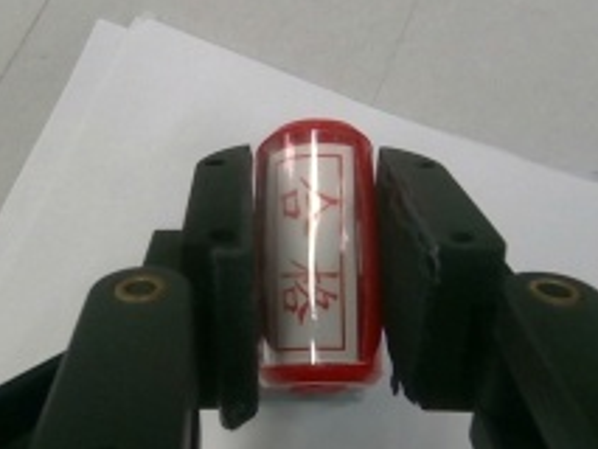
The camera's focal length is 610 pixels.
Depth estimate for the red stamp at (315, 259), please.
In this image, the depth of the red stamp at (315, 259) is roughly 4.1 in.
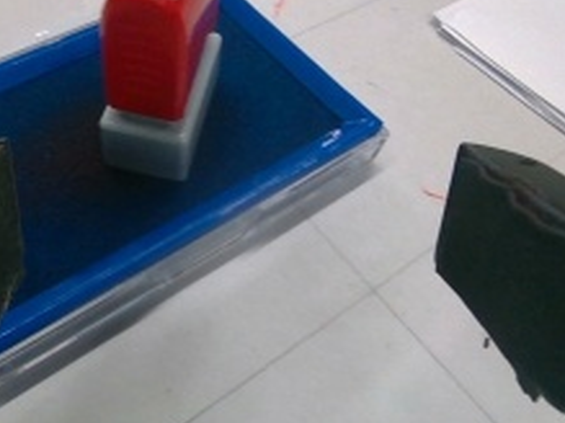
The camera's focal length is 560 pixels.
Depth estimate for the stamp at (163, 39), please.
In this image, the depth of the stamp at (163, 39) is roughly 4.6 in.
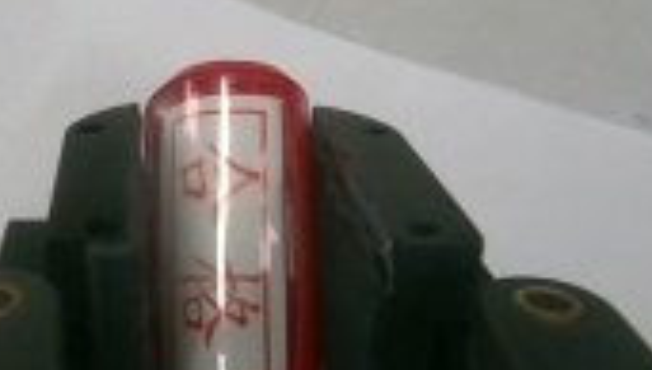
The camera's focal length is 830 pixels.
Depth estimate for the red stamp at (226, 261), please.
In this image, the depth of the red stamp at (226, 261) is roughly 4.1 in.
